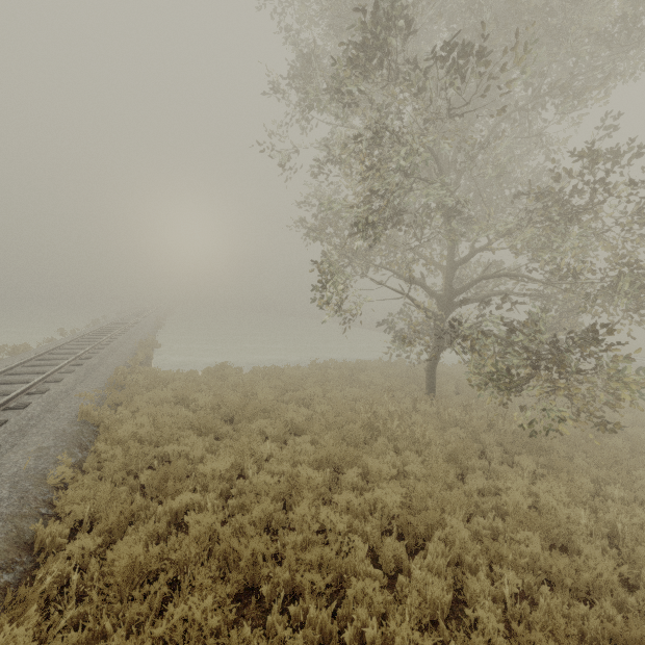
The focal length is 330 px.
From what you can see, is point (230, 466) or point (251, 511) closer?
point (251, 511)

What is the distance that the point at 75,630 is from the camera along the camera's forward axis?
153 inches

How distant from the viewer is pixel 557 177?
7677 millimetres

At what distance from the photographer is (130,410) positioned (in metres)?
10.1

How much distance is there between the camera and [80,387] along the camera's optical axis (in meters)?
11.5

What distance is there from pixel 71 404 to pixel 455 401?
42.0 feet

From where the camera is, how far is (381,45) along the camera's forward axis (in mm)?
6204

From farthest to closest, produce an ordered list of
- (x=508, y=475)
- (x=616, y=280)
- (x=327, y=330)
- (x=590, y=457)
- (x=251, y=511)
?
(x=327, y=330) → (x=590, y=457) → (x=616, y=280) → (x=508, y=475) → (x=251, y=511)

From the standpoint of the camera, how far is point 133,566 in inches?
171

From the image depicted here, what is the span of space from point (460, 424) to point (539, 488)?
11.4ft

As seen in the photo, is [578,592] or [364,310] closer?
[578,592]

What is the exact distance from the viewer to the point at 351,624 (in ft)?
13.2

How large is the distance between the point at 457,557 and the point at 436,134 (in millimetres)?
7548

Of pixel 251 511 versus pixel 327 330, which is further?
pixel 327 330

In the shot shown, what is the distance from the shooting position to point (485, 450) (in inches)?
359

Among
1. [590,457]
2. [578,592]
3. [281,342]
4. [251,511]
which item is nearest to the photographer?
[578,592]

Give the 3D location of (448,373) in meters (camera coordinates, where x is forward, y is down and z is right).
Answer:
(17.72, 2.77, 6.71)

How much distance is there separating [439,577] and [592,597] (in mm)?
2135

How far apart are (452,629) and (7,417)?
34.0 feet

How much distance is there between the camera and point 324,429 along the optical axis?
9189 mm

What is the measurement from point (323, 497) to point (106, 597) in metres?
3.81

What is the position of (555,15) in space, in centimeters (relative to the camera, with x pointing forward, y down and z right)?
(906, -829, 627)

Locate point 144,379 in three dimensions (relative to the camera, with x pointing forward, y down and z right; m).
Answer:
(12.71, 2.19, -6.84)
